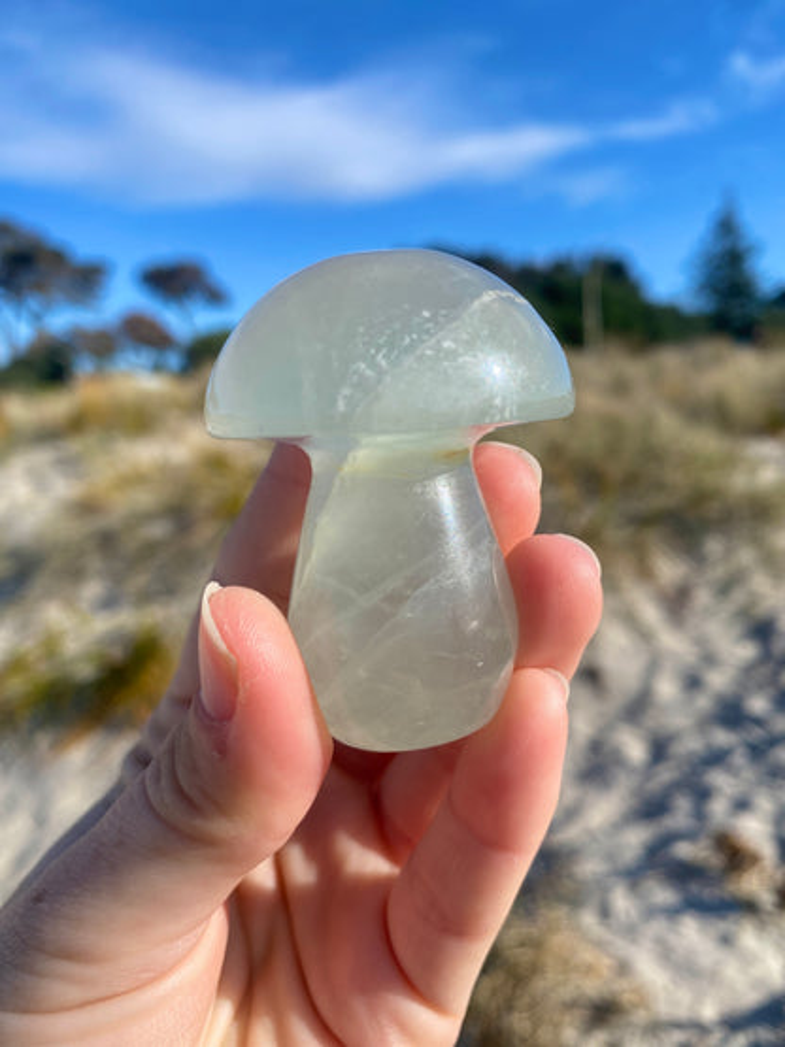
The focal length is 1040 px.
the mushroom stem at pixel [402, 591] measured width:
3.4 cm
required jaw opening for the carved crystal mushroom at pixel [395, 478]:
5.4 cm
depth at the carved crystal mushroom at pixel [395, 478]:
16.2 cm
